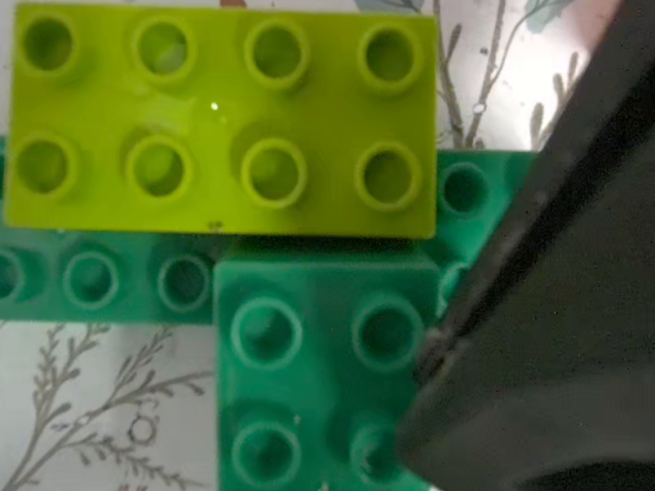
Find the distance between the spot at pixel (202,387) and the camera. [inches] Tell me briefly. Estimated at 4.3 inches.
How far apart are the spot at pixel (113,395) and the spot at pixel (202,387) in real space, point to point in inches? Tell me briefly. That's roughly 0.7 inches.
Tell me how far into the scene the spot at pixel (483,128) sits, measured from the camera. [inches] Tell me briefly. It's 4.3 inches away.
